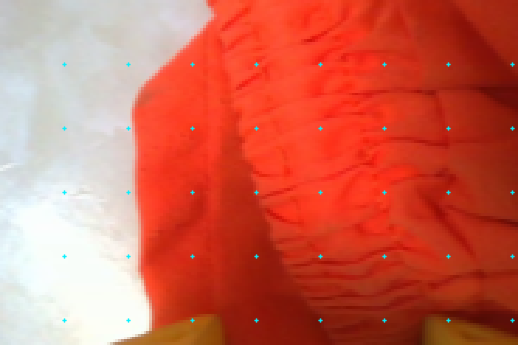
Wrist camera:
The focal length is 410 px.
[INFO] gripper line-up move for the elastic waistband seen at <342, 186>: Right by 0.4 cm / up by 3.5 cm.
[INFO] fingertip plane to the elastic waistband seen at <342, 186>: 0.6 cm.
